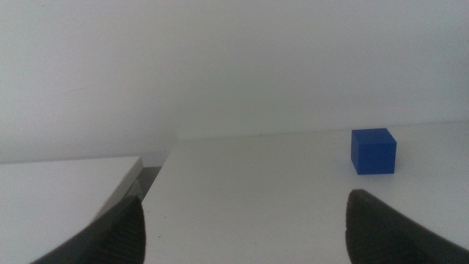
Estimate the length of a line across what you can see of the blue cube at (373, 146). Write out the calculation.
True size ≈ 6.8 cm
Endpoints: (373, 129), (373, 174)
Apparent size = 174 - 129 = 45 px
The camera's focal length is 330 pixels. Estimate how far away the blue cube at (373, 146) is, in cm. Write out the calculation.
Distance = focal length * true size / apparent size = 330 * 6.8 / 45 = 49.9 cm
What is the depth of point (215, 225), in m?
0.421
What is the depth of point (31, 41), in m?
0.611
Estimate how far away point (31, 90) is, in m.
0.651
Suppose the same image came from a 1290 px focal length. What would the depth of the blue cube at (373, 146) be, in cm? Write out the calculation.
Distance = focal length * true size / apparent size = 1290 * 6.8 / 45 = 194.9 cm
